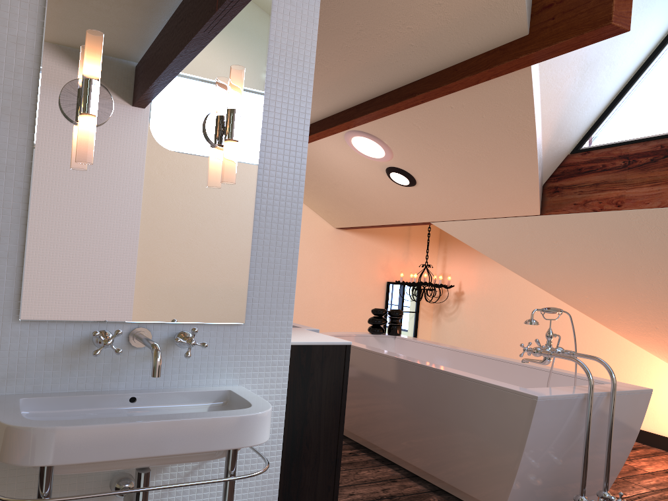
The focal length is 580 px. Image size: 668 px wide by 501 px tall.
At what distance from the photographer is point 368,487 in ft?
10.0

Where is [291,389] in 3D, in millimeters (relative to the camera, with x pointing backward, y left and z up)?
(-2135, 157, -513)

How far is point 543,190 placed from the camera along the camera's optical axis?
3.65 meters

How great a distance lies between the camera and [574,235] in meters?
3.52

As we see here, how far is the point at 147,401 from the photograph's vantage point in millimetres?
1589

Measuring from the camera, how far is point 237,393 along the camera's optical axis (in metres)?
1.66

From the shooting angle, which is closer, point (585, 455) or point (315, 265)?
point (585, 455)

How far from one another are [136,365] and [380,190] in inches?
125

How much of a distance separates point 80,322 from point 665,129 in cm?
294

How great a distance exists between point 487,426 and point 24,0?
93.8 inches

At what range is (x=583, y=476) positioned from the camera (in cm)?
255

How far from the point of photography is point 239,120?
167 cm

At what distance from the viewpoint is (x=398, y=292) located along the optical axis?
20.6 feet

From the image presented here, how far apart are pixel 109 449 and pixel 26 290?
48 centimetres

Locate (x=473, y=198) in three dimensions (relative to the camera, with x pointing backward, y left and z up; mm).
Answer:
(-3897, -926, 345)

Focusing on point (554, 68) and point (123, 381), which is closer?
point (123, 381)

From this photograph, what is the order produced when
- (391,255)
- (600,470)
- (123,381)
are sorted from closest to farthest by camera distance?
(123,381), (600,470), (391,255)

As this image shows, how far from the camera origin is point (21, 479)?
1496 mm

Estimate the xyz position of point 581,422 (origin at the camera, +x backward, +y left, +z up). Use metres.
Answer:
(-2.61, -1.12, -0.78)

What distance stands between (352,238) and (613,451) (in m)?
3.57

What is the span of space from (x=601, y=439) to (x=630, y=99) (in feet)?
6.03

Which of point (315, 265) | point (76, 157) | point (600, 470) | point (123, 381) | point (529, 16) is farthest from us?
point (315, 265)

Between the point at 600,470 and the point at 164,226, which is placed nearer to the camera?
the point at 164,226
